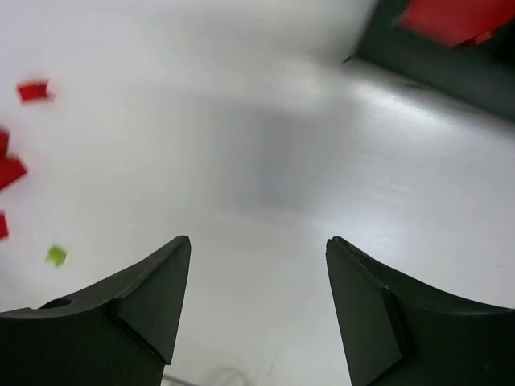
(1) What's the distance to the small yellow-green lego @ (58,253) from the camera position in cm? Return JSON.
Solution: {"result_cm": 36.1}
(2) quick check: the red lego @ (13,169) left or right of the tool tip
Return JSON.
Solution: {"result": "left"}
(3) Is the small yellow-green lego @ (58,253) right of the gripper or left of it? Return JSON.
Solution: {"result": "left"}
(4) From the fingertips, how far forward (along the gripper axis) is the red lego @ (13,169) in cm? Return JSON.
Solution: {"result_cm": 15.2}
